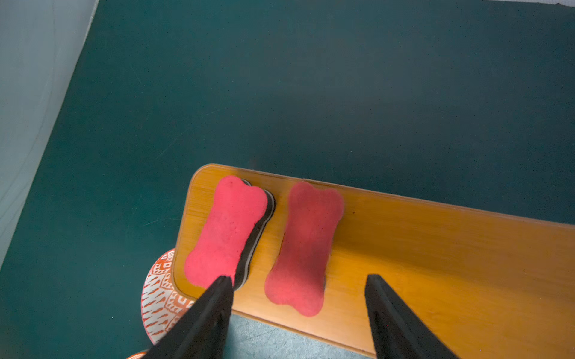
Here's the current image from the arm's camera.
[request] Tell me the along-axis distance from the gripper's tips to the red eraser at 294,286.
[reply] 1.7cm
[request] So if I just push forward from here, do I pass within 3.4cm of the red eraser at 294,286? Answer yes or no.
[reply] yes
